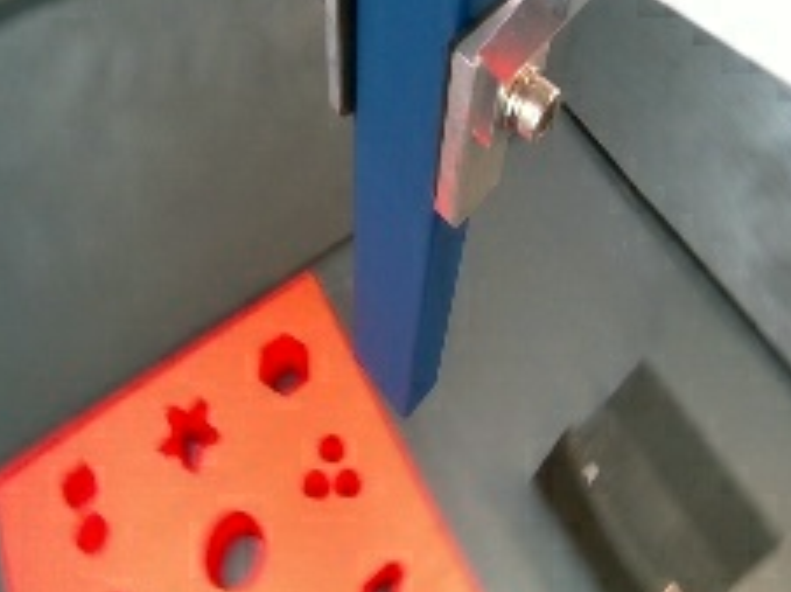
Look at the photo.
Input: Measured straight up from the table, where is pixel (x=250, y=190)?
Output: approximately 5.8 centimetres
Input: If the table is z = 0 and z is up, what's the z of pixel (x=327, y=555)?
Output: approximately 5.0 centimetres
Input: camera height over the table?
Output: approximately 40.2 centimetres
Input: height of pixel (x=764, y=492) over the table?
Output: approximately 0.0 centimetres
